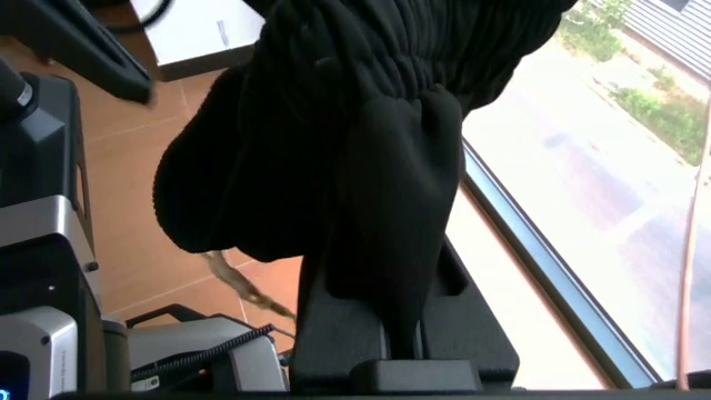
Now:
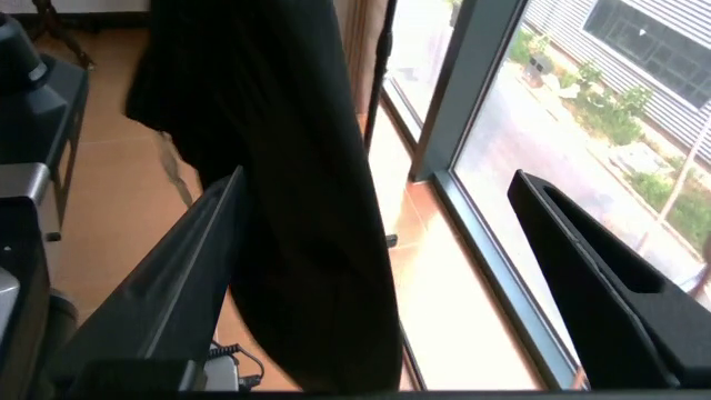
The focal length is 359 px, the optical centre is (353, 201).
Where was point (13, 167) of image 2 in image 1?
[32, 205]
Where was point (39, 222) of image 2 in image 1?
[75, 255]
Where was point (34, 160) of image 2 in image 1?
[52, 193]
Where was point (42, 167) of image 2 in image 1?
[62, 199]
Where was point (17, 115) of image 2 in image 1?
[13, 149]
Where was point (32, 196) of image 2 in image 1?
[62, 231]
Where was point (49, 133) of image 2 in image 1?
[54, 162]
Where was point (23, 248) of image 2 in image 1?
[70, 282]
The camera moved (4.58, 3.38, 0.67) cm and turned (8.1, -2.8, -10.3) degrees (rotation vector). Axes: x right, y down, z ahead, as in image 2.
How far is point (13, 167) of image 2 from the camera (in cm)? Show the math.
In image 1: (32, 205)
Lens distortion: too large to triangulate
Estimated depth ≈ 36.3 cm
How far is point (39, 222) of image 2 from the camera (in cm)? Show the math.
In image 1: (75, 255)
Lens distortion: too large to triangulate
Estimated depth ≈ 35.6 cm
